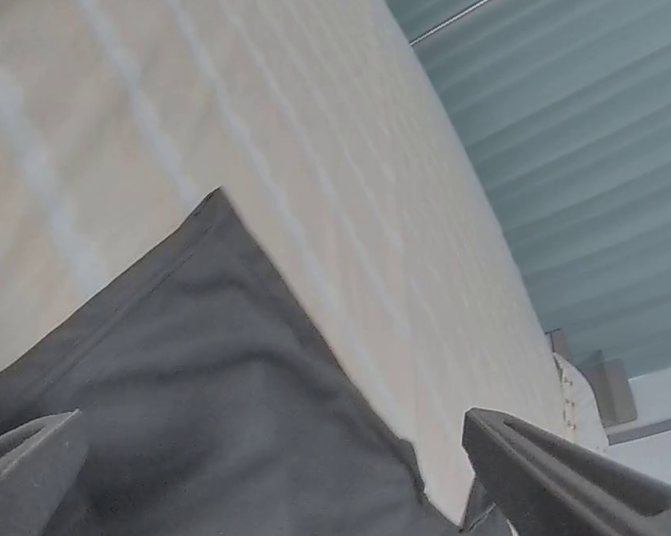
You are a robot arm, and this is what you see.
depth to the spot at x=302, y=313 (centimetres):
25
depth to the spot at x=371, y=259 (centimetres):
38
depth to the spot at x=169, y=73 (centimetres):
22
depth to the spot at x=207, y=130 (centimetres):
24
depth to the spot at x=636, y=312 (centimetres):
157
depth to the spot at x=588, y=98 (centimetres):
124
